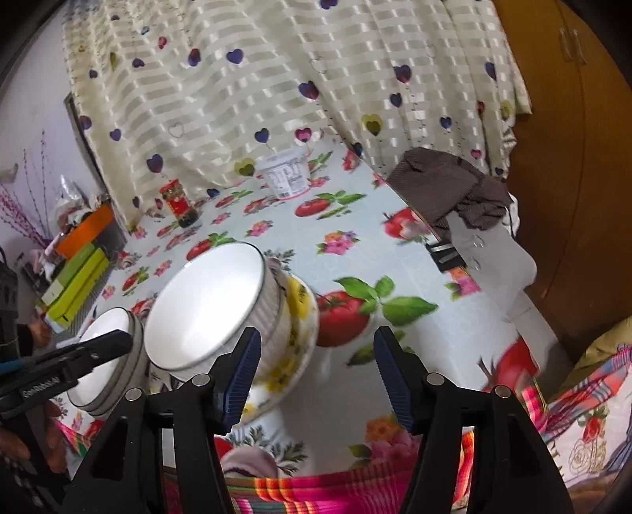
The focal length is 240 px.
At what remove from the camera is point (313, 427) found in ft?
0.517

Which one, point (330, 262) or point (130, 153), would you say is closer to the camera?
point (330, 262)

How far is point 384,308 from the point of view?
223 millimetres

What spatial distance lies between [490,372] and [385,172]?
72.4 centimetres

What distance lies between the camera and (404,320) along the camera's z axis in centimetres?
20.4

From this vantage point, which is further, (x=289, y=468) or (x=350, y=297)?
(x=350, y=297)

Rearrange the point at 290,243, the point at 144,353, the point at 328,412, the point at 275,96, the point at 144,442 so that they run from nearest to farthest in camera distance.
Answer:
1. the point at 144,442
2. the point at 328,412
3. the point at 144,353
4. the point at 290,243
5. the point at 275,96

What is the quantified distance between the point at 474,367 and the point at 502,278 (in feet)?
1.492

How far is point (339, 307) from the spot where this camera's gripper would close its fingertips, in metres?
0.116

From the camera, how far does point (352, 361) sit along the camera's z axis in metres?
0.193

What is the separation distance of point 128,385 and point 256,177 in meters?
0.681

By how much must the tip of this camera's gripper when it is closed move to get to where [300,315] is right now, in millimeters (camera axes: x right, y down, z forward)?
(-14, 2, 71)

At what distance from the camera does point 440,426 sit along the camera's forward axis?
53mm

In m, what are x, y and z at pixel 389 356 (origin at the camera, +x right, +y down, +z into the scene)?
(0.030, 0.035, 0.090)

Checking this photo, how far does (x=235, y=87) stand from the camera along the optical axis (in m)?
0.516

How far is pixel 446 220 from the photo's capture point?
57.2 centimetres

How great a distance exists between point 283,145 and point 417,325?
2.173 feet

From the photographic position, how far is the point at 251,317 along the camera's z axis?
0.471ft

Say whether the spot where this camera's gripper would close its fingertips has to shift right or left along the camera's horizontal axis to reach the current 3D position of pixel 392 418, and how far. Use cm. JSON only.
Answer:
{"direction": "right", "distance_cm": 5.4}

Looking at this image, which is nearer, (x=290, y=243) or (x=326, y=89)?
(x=290, y=243)

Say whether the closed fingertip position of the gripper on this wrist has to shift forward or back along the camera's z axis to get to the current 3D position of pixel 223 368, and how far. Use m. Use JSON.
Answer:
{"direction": "back", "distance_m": 0.048}

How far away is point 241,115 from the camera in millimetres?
576

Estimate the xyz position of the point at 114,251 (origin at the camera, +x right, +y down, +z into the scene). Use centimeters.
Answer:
(-77.6, -7.0, 70.4)

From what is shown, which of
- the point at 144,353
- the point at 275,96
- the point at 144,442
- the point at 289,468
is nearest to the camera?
the point at 144,442

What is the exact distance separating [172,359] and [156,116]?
729mm

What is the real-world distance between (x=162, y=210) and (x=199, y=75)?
48.5cm

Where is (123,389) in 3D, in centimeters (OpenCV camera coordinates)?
(-22.5, 14.1, 19.2)
